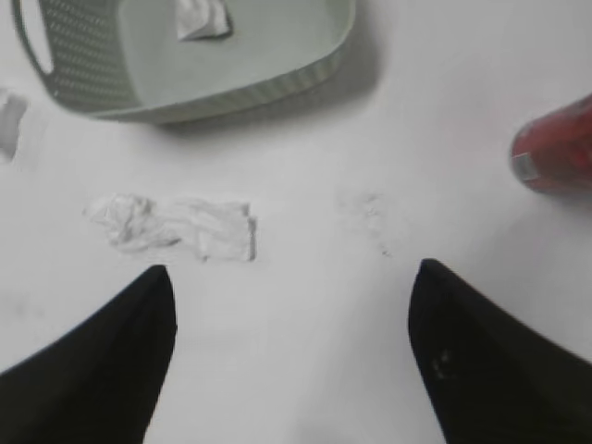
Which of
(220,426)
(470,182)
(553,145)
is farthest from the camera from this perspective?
(220,426)

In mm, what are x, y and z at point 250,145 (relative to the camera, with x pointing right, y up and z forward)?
(-38, 48, 365)

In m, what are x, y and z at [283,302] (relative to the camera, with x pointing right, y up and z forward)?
(-0.011, -0.077, 0.361)

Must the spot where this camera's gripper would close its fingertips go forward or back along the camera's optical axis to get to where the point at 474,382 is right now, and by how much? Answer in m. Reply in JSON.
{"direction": "back", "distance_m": 0.036}

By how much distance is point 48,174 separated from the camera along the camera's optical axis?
0.399m

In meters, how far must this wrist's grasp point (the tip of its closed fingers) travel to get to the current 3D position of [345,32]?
0.191

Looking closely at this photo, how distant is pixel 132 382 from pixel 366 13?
326mm

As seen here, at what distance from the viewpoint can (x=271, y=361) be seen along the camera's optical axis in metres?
0.363

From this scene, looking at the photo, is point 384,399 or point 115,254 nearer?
point 384,399

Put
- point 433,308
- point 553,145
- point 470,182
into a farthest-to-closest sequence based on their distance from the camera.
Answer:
point 470,182 → point 553,145 → point 433,308

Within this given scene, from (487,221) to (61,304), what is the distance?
0.357 meters

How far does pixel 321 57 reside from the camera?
26.5 cm

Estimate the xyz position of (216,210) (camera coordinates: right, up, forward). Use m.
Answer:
(-0.066, -0.004, 0.370)

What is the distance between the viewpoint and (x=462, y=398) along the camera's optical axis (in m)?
0.091

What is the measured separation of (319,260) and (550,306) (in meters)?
0.168

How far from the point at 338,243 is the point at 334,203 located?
3.1 centimetres

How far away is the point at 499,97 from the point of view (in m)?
0.331

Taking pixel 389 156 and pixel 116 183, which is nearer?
pixel 389 156

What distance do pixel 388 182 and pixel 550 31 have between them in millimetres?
155

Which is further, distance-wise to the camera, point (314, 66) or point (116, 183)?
point (116, 183)

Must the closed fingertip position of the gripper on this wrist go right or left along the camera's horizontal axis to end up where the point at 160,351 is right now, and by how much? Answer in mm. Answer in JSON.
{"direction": "left", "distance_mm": 32}

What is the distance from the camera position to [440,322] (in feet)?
0.328

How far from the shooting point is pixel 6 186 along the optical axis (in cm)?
40.7

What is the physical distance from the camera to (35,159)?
0.401m

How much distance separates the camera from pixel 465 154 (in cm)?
33.6

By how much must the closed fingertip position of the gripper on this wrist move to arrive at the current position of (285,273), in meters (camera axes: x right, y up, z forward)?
(-0.009, -0.029, 0.239)

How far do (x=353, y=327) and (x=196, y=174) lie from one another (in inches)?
6.93
